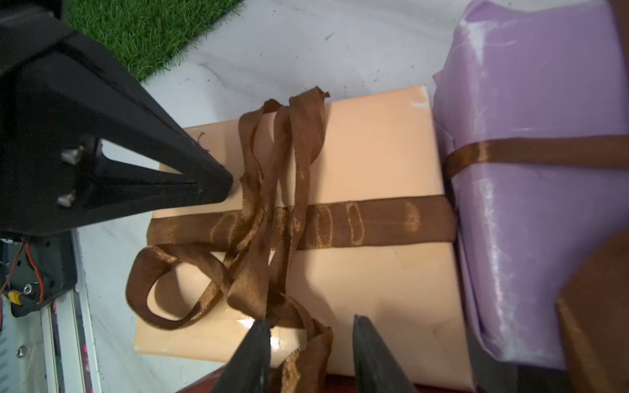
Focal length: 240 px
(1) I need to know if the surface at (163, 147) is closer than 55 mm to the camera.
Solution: No.
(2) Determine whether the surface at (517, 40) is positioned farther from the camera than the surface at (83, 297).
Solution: No.
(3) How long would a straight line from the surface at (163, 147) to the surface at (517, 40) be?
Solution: The surface at (163, 147) and the surface at (517, 40) are 154 mm apart.
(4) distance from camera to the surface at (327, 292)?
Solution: The surface at (327, 292) sits 112 mm from the camera.
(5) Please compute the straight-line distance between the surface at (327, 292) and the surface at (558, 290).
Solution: The distance separating the surface at (327, 292) and the surface at (558, 290) is roughly 82 mm.
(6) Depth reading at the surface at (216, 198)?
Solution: Judging by eye, the surface at (216, 198) is 128 mm from the camera.
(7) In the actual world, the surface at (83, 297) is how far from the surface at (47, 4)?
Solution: The straight-line distance between the surface at (83, 297) and the surface at (47, 4) is 231 mm.
